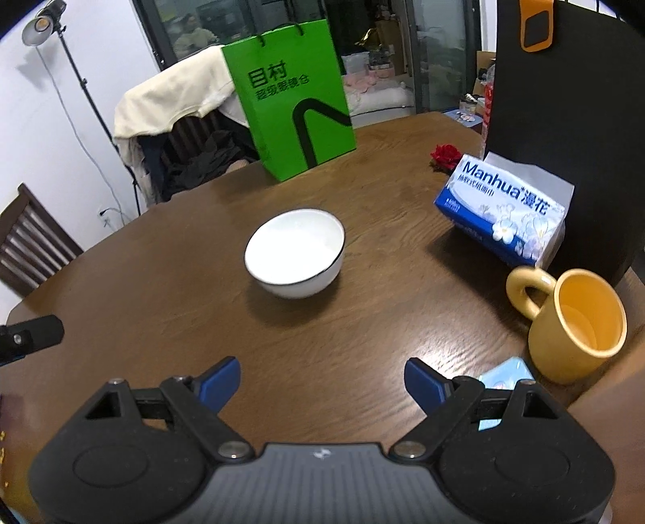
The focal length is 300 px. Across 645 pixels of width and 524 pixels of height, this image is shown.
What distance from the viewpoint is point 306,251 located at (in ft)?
1.22

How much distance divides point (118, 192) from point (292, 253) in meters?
1.65

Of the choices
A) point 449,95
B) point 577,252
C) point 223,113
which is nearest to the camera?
point 577,252

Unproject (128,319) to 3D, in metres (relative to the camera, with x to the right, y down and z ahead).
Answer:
(-0.308, 0.046, 0.399)

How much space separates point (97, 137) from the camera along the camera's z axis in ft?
3.71

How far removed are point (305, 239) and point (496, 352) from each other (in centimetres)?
25.8

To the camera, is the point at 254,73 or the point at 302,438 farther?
the point at 254,73

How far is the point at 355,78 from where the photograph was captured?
275.3cm

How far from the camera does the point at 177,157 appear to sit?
1132mm

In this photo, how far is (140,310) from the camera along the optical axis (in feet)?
1.32

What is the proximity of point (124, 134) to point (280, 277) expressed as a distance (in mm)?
1104

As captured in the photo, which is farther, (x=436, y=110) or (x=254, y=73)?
(x=436, y=110)

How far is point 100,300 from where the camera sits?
444 millimetres

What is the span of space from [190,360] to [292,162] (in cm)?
37.8

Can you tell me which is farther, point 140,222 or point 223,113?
point 223,113

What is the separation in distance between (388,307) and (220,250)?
0.882ft

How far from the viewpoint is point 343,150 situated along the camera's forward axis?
0.54m

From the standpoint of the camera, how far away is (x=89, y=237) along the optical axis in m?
1.17

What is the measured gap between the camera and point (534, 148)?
0.26m

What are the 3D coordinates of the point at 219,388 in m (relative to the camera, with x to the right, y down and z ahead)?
(-0.040, 0.038, 0.106)

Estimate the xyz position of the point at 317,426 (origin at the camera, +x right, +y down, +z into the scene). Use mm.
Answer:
(-6, 130, 266)

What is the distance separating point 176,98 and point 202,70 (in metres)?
0.16

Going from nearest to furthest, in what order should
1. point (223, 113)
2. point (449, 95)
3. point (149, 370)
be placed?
1. point (149, 370)
2. point (223, 113)
3. point (449, 95)
